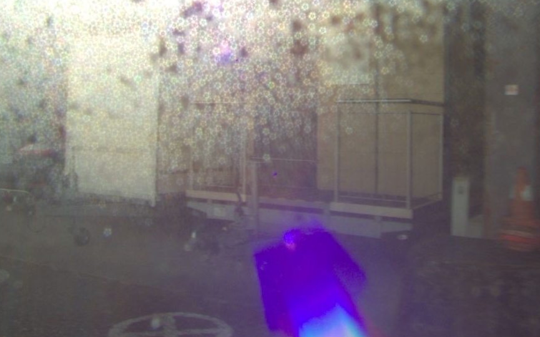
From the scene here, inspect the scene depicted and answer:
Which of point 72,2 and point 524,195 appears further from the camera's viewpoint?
point 72,2

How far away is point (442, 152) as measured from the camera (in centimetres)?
605

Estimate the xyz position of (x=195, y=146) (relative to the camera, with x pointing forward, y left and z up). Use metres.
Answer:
(6.54, 0.80, 0.23)

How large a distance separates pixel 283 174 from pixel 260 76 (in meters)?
1.14

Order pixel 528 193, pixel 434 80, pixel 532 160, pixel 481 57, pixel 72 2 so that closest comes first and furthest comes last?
pixel 528 193 → pixel 532 160 → pixel 434 80 → pixel 481 57 → pixel 72 2

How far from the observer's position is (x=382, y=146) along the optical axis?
647 cm

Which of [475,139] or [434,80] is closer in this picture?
[434,80]

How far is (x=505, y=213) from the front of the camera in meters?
8.44

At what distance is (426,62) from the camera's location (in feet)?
20.3

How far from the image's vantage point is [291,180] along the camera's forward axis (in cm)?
716

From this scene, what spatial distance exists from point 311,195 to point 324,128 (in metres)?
0.89

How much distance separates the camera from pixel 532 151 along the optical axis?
12.7 ft

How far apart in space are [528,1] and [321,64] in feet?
10.3

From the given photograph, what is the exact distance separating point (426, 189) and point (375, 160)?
2.65ft

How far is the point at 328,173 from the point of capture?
6.81 meters

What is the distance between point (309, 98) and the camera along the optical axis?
6.94 m

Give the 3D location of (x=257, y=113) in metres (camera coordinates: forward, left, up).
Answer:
(7.22, 0.15, 0.63)

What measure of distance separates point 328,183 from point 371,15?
1.82m

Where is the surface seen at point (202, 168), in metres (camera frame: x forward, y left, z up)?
(6.55, 0.72, 0.01)

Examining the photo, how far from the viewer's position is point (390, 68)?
20.9ft

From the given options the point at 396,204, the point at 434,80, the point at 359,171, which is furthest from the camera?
the point at 359,171

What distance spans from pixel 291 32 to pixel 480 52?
2260 millimetres

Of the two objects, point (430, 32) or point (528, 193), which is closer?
point (528, 193)
